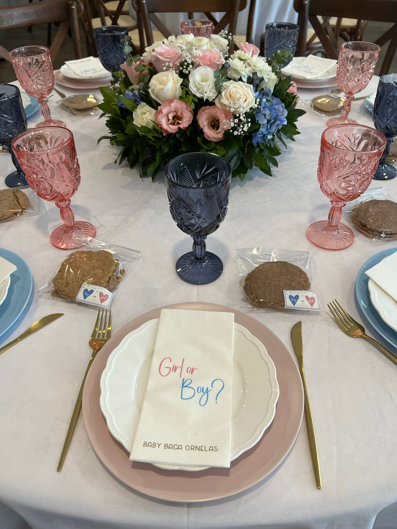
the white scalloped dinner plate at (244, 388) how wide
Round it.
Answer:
It's about 0.22m across.
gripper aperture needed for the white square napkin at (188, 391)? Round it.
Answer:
Roughly 0.11m.
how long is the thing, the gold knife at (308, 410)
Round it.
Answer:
I make the gold knife at (308, 410) about 0.21m.
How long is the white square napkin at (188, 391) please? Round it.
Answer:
Somewhere around 0.19m.
